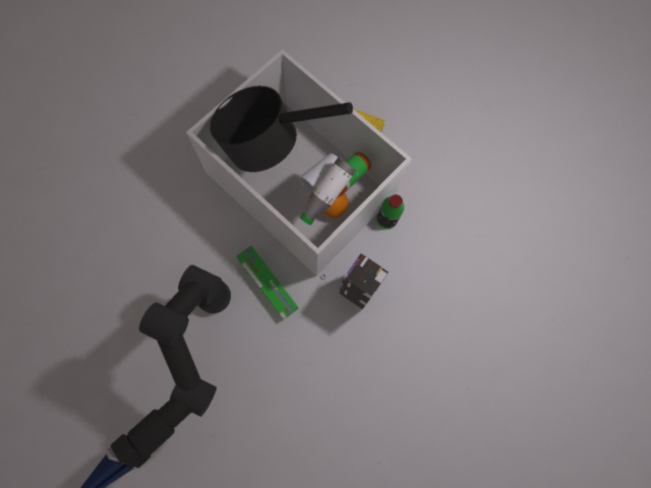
If I drew a straight line from the point at (x=219, y=306) to the bottle at (x=391, y=211), how long would it be?
Answer:
about 18.3 in
How far is the bottle at (x=391, y=211) from where the picture was taken?
Answer:
about 45.3 in
If I'm looking through this camera, how far away is the box at (x=268, y=282)?
Answer:
about 46.3 in
Estimate, in the real 3D scene, the distance from the box at (x=268, y=282) to the point at (x=54, y=208).
Answer:
about 23.1 in
Distance between the point at (x=457, y=402) and the point at (x=381, y=156) please
Answer:
about 23.8 in
